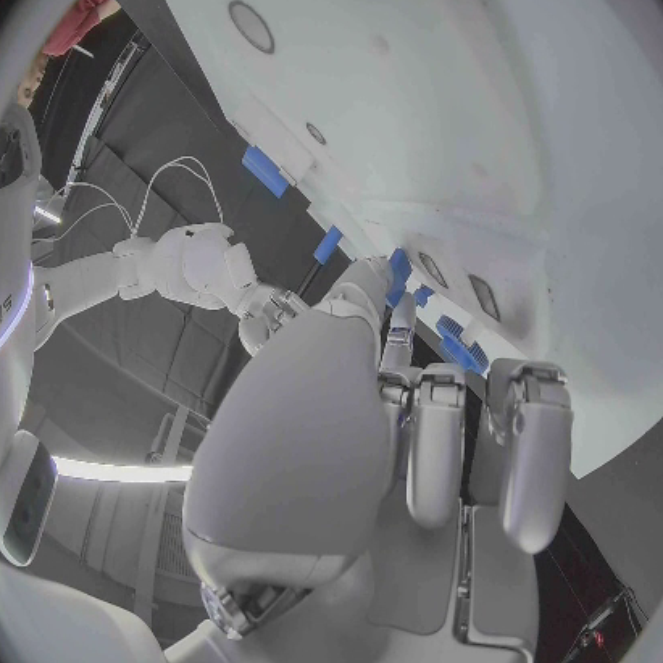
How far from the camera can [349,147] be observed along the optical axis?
79 mm

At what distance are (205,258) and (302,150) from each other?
7.62 inches

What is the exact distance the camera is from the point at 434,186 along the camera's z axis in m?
0.056

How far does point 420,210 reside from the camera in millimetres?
90

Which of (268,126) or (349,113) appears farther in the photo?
(268,126)

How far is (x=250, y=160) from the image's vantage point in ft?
0.700

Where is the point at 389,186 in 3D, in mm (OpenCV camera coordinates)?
(23, -48, 80)

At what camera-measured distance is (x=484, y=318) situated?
0.093 m

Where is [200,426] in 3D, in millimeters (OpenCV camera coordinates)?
(-1711, 968, 2440)

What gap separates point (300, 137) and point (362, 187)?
0.069 metres

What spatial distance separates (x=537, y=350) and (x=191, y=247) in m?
0.361

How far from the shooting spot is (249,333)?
0.279 meters

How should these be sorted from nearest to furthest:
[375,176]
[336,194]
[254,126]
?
1. [375,176]
2. [254,126]
3. [336,194]

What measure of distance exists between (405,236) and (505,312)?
6.0 centimetres

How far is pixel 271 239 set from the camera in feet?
3.182

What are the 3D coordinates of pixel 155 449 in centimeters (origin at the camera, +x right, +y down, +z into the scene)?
(-224.3, 115.3, 208.7)

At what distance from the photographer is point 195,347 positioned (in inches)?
41.44

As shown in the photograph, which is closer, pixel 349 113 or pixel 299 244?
pixel 349 113

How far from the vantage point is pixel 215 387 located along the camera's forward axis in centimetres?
117.4

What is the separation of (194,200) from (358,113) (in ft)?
3.556

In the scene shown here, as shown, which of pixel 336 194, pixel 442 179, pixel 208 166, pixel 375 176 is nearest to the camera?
pixel 442 179

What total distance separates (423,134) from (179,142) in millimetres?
1148
